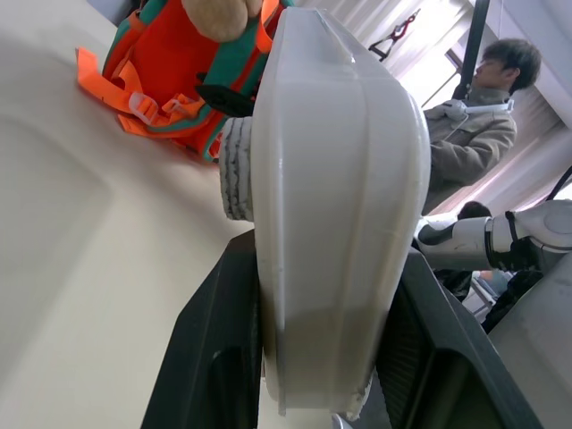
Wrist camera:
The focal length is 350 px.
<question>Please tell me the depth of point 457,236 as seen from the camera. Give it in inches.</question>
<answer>16.9 inches</answer>
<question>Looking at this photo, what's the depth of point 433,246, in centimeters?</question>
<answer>45.1 centimeters</answer>
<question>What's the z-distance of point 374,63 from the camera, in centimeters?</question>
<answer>6.7 centimeters</answer>
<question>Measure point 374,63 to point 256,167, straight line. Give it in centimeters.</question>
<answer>3.3 centimeters</answer>
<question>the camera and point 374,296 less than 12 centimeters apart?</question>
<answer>yes</answer>
